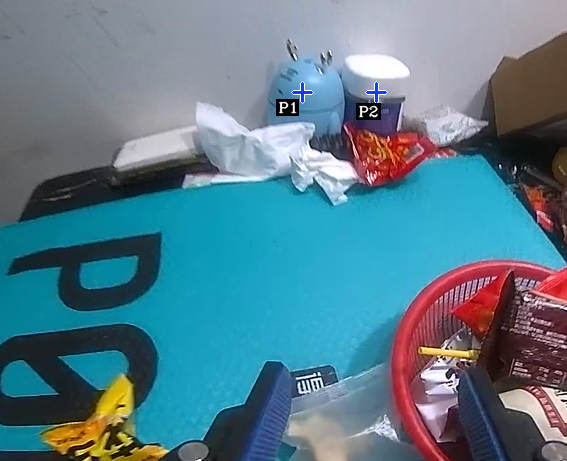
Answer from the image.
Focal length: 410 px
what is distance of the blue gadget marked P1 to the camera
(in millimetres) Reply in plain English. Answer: Maybe 405 millimetres.
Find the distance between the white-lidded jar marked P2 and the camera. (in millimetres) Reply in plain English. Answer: The depth is 419 millimetres.
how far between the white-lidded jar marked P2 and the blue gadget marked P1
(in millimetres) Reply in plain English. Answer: Best guess: 81 millimetres.
